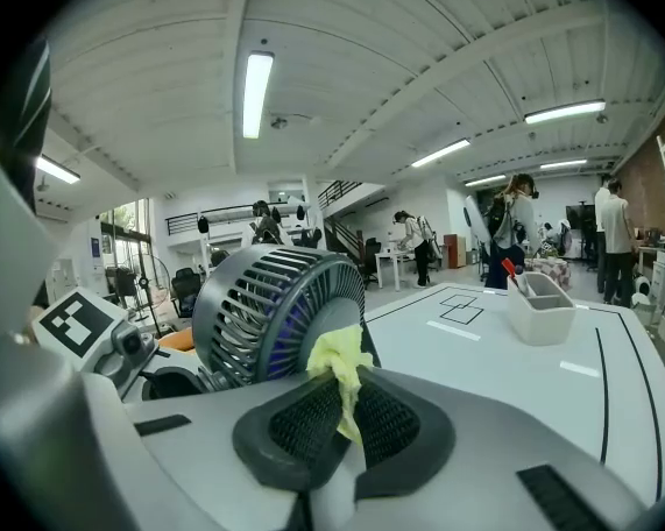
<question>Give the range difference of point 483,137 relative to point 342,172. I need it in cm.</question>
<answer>Depth difference is -166.8 cm.</answer>
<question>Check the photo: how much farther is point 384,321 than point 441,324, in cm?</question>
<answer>7.2 cm farther.</answer>
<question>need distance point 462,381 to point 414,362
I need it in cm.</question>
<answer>Approximately 8.0 cm.</answer>
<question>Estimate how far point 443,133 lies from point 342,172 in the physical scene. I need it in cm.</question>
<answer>Looks like 233.3 cm.</answer>
